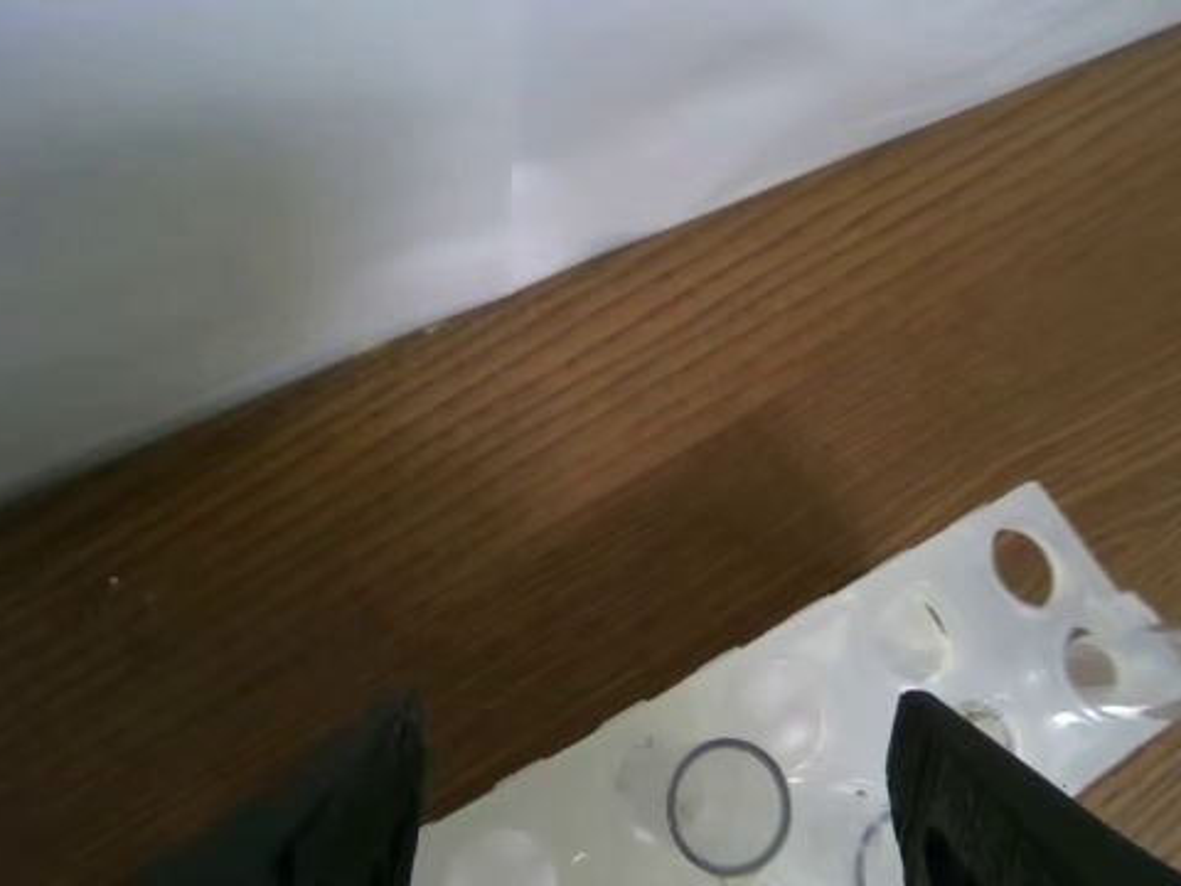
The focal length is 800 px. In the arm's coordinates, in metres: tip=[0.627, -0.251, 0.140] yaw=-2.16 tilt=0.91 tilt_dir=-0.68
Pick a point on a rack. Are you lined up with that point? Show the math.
Rack: at (867, 697)
Where the gripper would land if it went straight down: (623, 763)
Error right in the picture ≈ 0.047 m
Error up in the picture ≈ 0.014 m
Picture right, in the arm's axes = (cos(yaw), sin(yaw)) = (cos(-2.16), sin(-2.16)) = (-0.556, -0.831)
Picture up, in the arm's axes = (-sin(yaw), cos(yaw)) = (0.831, -0.556)
Move = error right × picture right + error up × picture up = 0.047 × (-0.556, -0.831) + 0.014 × (0.831, -0.556) = (-0.014, -0.047) m
Goal = tip + move = (0.627, -0.251) + (-0.014, -0.047) = (0.613, -0.298) m
Distance to move = √((-0.014)² + (-0.047)²) = 0.049 m
Lined up (within 0.02 m)? 0.049 ≥ 0.02, so no
